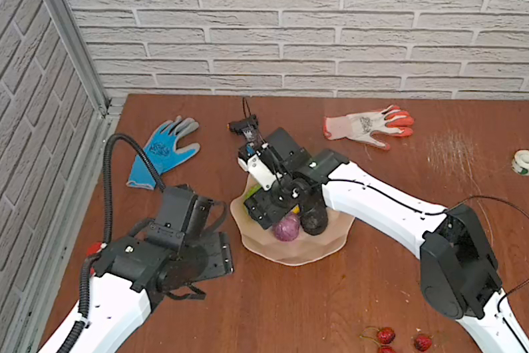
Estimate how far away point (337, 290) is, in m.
0.932
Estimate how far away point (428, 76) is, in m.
1.231
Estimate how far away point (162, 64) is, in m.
1.188
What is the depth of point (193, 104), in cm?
123.8
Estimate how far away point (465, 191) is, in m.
1.081
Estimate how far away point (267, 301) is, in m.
0.911
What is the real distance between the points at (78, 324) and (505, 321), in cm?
51.3
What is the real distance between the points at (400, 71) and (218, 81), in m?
0.463
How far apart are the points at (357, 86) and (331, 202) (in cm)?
60.0
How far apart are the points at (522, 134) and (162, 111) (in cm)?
90.6
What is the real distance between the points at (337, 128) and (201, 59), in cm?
37.4
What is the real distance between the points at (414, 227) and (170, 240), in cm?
30.9
